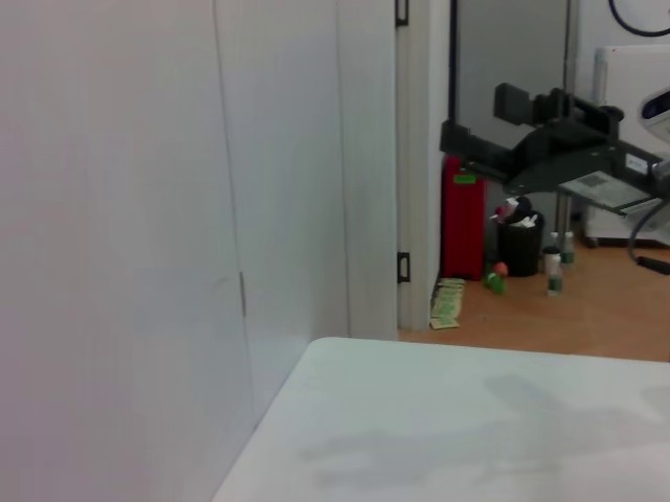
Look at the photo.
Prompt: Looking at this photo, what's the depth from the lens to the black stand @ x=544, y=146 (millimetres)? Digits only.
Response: 461

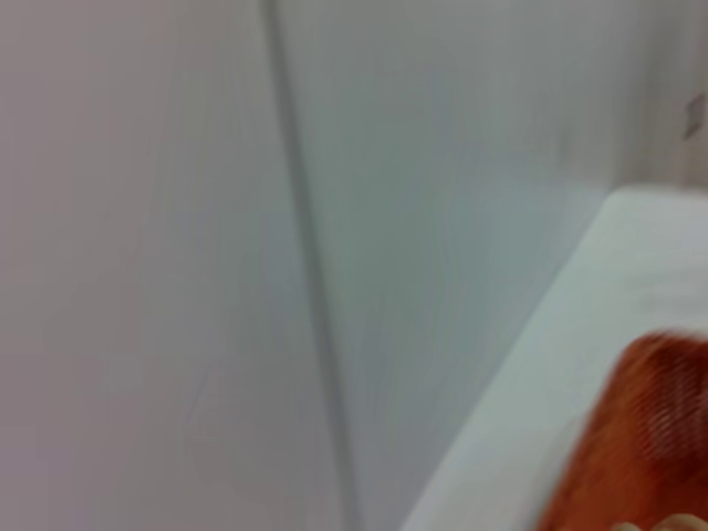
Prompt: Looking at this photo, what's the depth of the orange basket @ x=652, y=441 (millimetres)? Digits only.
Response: 455

